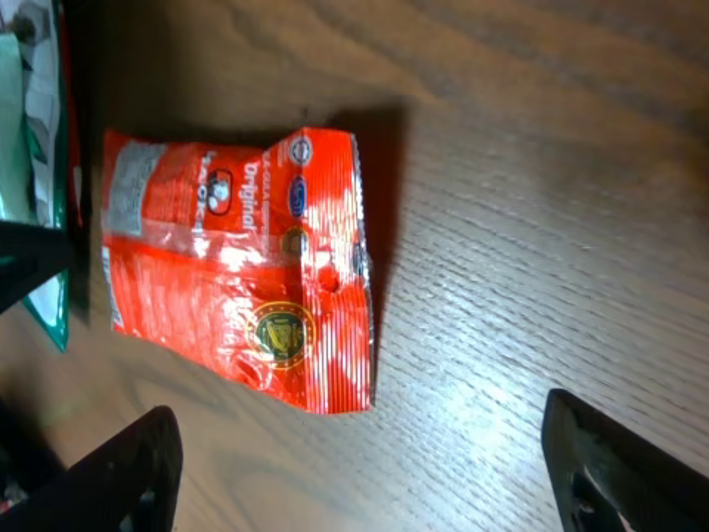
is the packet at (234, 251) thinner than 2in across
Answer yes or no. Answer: No
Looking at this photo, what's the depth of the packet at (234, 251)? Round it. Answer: The estimated depth of the packet at (234, 251) from the camera is 7in.
